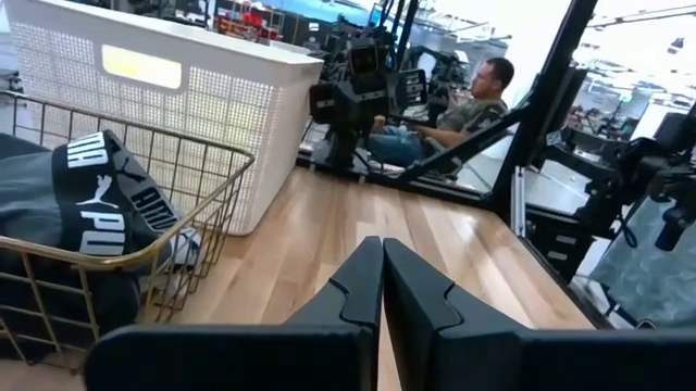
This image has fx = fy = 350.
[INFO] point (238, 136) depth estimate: 382 mm
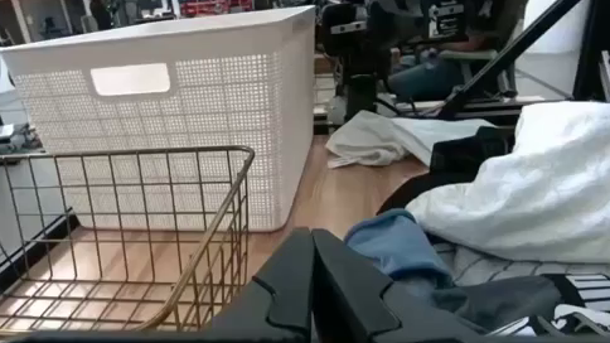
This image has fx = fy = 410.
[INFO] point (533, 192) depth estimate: 356 mm
